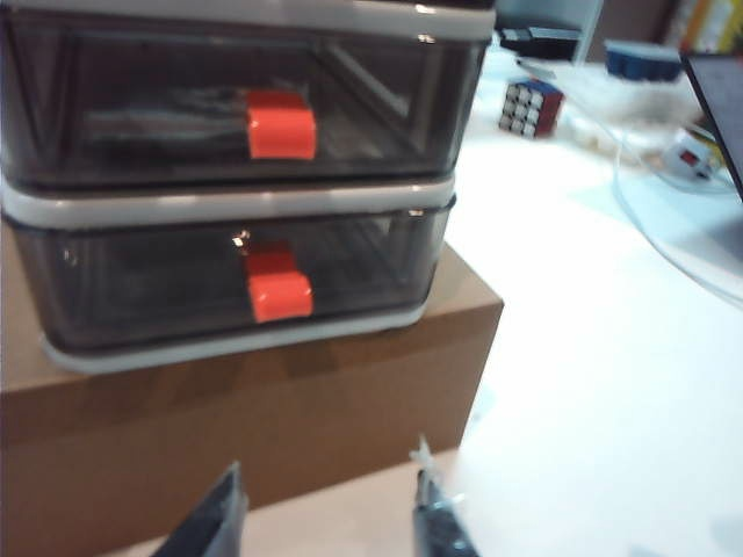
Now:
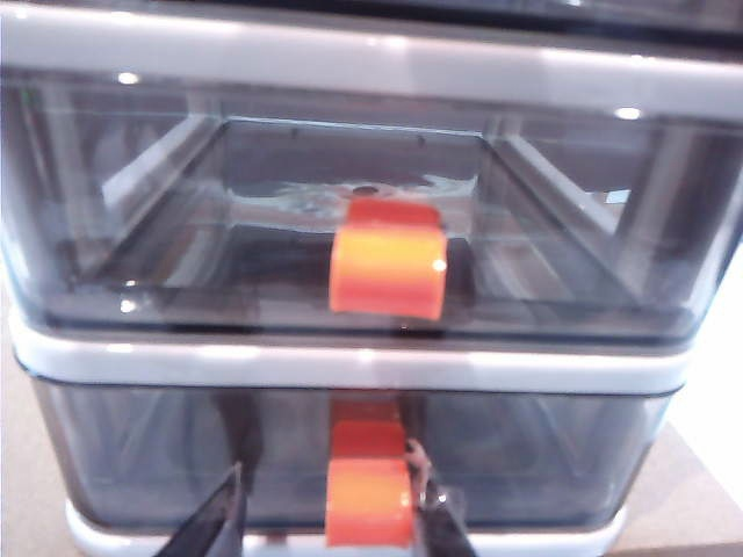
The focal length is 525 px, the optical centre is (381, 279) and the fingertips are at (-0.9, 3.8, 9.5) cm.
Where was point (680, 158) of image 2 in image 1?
[436, 66]
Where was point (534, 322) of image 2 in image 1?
[365, 167]
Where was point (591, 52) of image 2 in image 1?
[381, 3]
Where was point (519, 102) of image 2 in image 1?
[343, 31]
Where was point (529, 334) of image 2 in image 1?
[365, 175]
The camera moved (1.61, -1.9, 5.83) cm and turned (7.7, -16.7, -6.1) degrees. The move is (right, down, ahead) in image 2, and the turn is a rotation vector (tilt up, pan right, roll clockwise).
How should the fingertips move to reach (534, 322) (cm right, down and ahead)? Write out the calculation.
Match in image 1: (365, 167)
Lens distortion: small
Without the rotation = (365, 167) rotated by (-7.7, 16.7, 6.1) degrees = (529, 244)
Parallax in y = 244 - 322 = -78 px
Pixels from centre = 244 - 279 = -35 px
Depth = (focal length * move down - pixels from centre * move ahead) / parallax = (525 * (-1.9) - (-35) * 5.83) / (-78) = (-997.5 - (-204.05)) / (-78) = -793.45 / (-78) = 10.2 cm
Right of the camera = (x - centre x) * depth / focal length = (534 - 381) * 10.2 / 525 = 3.0 cm
Down from the camera = (y - centre y) * depth / focal length = (322 - 279) * 10.2 / 525 = 0.8 cm
From the fingertips = (right, down, depth) - fingertips = (3.0, 0.8, 10.2) - (-0.9, 3.8, 9.5) = (3.9, -3.0, 0.7) cm
Between the fingers? no
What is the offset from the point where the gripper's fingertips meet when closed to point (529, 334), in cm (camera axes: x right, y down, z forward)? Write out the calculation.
Match in image 1: (365, 175)
Lens distortion: small
Without the rotation = (365, 175) rotated by (-7.7, 16.7, 6.1) degrees = (528, 252)
Parallax in y = 252 - 334 = -82 px
Pixels from centre = 252 - 279 = -27 px
Depth = (focal length * move down - pixels from centre * move ahead) / parallax = (525 * (-1.9) - (-27) * 5.83) / (-82) = (-997.5 - (-157.41)) / (-82) = -840.09 / (-82) = 10.2 cm
Right of the camera = (x - centre x) * depth / focal length = (529 - 381) * 10.2 / 525 = 2.9 cm
Down from the camera = (y - centre y) * depth / focal length = (334 - 279) * 10.2 / 525 = 1.1 cm
From the fingertips = (right, down, depth) - fingertips = (2.9, 1.1, 10.2) - (-0.9, 3.8, 9.5) = (3.8, -2.7, 0.7) cm
Between the fingers? no
